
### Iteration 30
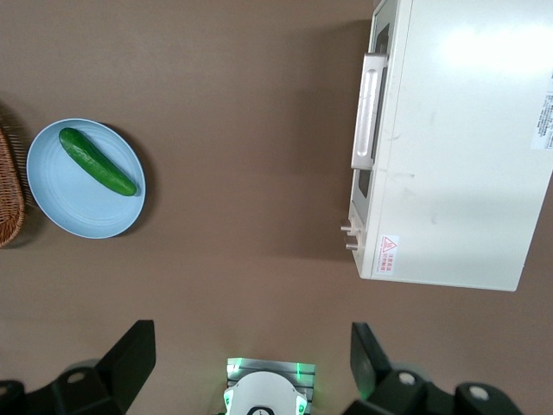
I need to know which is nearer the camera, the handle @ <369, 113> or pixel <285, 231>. The handle @ <369, 113>, by the look of it.
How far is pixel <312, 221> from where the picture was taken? Roughly 638 mm.
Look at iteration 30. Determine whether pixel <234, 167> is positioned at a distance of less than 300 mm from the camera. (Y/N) N

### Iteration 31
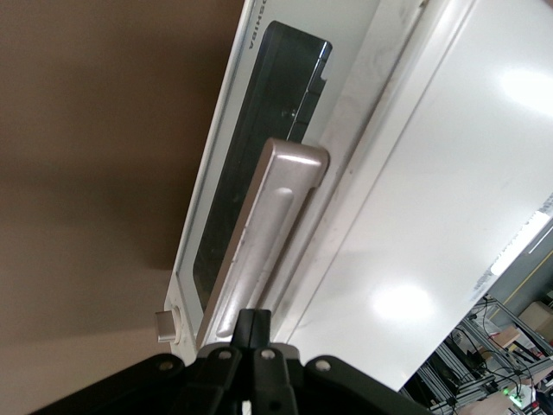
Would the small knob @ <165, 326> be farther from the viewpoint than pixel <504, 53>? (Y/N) Y
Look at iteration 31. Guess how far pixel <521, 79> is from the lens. That's 140 mm.
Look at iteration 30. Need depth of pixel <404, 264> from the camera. 427 mm from the camera.

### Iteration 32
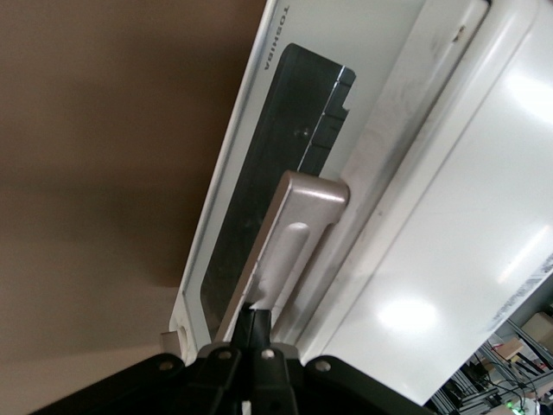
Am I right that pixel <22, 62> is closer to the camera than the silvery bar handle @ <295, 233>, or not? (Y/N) N
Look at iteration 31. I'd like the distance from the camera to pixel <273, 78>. 203 mm.
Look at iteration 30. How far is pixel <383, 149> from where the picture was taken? Roughly 388 mm.
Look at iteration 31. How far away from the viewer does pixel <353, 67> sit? About 137 mm from the camera.
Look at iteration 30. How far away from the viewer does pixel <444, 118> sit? It's roughly 373 mm from the lens.
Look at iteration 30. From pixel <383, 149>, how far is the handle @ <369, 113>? Roughly 46 mm.
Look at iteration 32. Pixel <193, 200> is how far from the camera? Its depth is about 330 mm.
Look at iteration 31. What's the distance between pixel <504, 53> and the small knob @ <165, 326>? Just about 335 mm.
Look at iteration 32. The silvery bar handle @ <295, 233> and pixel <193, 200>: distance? They're about 214 mm apart.
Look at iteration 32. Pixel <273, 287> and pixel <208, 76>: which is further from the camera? Pixel <208, 76> is further.
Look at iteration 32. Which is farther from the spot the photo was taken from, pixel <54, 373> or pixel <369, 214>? Pixel <54, 373> is further away.
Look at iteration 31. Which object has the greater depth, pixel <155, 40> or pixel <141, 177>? Looks like pixel <141, 177>.
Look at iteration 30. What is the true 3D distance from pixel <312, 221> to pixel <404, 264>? I'd say 237 mm.
